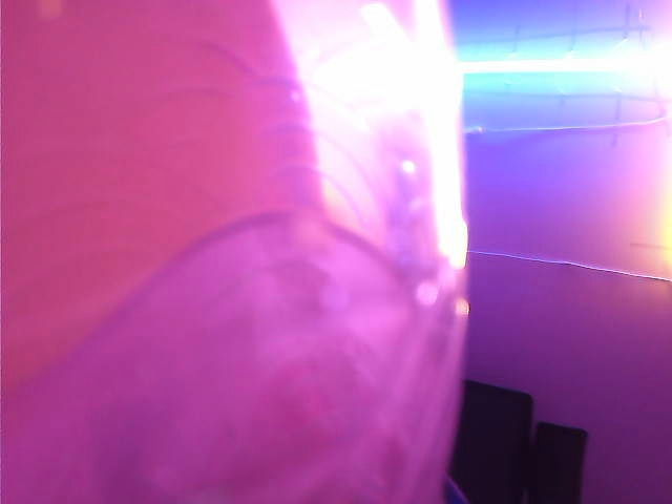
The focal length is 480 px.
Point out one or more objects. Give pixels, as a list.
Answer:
- bottle [264, 368]

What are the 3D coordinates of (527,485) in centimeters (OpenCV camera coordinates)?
(57.8, 73.3, 149.6)

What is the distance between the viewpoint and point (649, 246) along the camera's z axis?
1.501 metres

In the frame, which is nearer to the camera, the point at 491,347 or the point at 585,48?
the point at 585,48

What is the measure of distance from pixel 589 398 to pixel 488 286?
493 mm

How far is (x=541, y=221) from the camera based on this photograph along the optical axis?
1595 mm

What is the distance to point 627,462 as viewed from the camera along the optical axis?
1576 millimetres

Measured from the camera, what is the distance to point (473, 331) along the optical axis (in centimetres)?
172.3

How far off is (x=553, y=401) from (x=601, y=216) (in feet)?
2.128

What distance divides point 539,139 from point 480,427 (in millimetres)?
944

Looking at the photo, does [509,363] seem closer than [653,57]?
No

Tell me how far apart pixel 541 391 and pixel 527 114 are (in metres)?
0.942

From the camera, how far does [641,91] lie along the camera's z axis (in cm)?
144.3

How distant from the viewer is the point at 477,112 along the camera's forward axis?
5.278 ft

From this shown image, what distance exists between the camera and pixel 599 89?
148.2cm

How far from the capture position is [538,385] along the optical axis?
1671 millimetres

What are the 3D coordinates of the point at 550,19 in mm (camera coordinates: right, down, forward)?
(644, -714, 1482)
